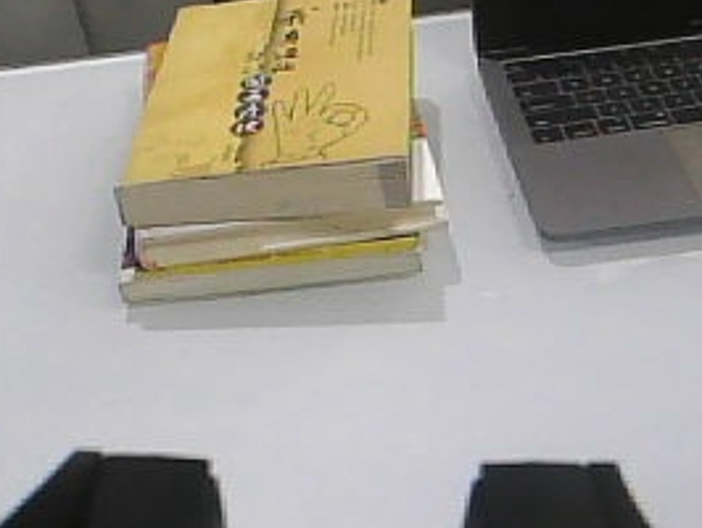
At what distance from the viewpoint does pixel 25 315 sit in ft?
2.15

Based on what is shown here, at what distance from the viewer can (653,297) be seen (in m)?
0.62

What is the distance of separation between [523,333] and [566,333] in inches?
0.76

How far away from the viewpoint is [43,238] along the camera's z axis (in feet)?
2.35

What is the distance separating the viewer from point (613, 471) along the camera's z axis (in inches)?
4.43

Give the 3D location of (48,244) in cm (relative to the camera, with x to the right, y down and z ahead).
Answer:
(-16.6, -1.1, 71.0)

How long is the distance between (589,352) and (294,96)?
0.686 feet

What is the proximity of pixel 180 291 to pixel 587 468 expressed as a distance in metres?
0.55

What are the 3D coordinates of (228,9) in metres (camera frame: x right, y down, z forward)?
(-0.075, -0.155, 0.787)

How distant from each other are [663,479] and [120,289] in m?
0.28

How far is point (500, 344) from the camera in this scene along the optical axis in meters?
0.60

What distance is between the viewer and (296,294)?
64.8cm

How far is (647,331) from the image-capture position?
59.8 centimetres

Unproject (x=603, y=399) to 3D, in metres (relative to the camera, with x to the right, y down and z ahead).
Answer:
(0.109, 0.059, 0.563)

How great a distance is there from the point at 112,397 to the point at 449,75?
1.114 ft

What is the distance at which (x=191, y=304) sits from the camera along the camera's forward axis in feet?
2.13

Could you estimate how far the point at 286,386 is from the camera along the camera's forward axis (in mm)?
590
